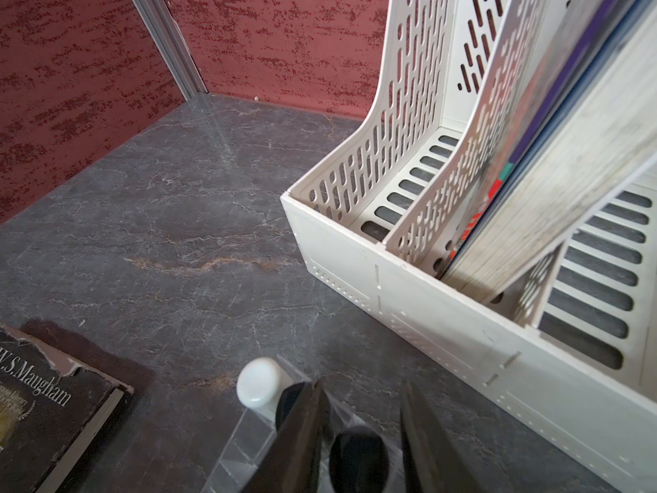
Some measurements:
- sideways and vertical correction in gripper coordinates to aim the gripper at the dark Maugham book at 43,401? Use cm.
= left by 21.8, down by 9.0
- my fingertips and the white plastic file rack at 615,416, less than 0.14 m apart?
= Yes.
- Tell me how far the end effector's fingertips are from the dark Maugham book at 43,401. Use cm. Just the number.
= 24.3
